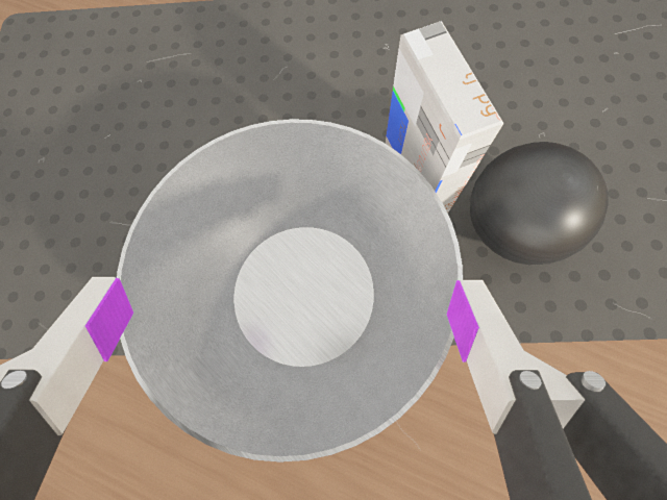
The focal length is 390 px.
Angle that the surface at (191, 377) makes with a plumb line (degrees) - 28°
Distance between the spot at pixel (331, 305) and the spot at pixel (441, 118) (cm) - 10.5 centimetres
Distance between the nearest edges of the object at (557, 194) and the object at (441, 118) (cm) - 0.6 centimetres
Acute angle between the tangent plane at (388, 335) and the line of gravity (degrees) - 30°
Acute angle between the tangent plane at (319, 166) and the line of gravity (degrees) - 28°
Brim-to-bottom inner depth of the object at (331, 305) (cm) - 5.4 centimetres
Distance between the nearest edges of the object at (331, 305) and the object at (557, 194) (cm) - 2.8 centimetres
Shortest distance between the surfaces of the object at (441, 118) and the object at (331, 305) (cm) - 0.5 centimetres
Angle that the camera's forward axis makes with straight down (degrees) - 17°
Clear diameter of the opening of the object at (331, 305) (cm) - 13.1 centimetres
